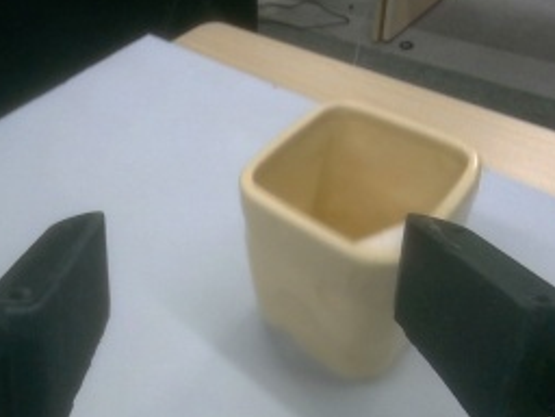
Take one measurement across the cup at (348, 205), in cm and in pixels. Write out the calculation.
Physical size: about 12.6 cm
Endpoints: (289, 334), (391, 114)
Apparent size = sqrt((391 - 289)^2 + (334 - 114)^2) = 242 px
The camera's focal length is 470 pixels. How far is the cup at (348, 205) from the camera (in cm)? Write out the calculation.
Depth = focal length * physical size / apparent size = 470 * 12.6 / 242 = 24.5 cm
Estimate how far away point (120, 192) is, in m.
0.381
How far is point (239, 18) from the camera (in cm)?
139.6
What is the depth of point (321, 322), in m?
0.223
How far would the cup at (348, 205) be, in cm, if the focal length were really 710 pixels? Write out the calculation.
Depth = focal length * physical size / apparent size = 710 * 12.6 / 242 = 37.0 cm
